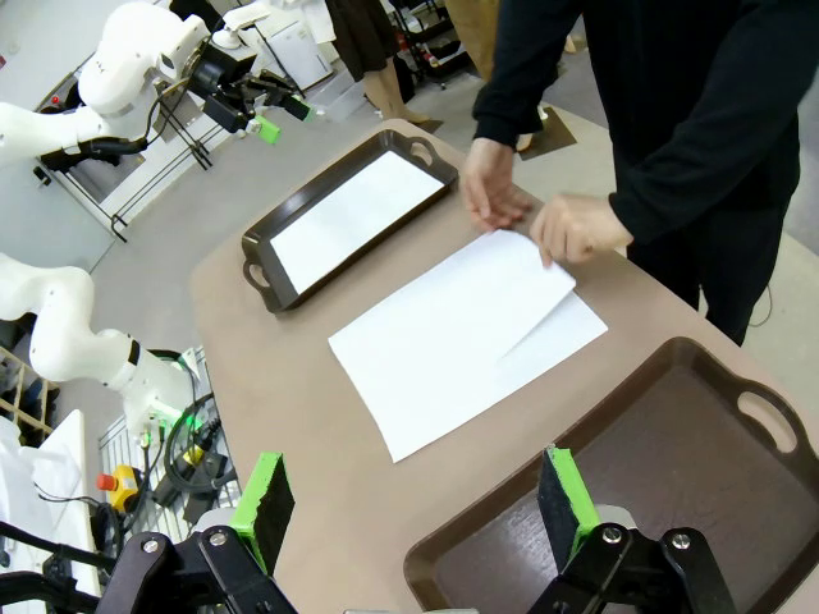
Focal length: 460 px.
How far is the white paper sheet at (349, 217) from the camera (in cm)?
84.5
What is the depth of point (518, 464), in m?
0.47
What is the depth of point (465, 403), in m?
0.54
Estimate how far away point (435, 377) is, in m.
0.57
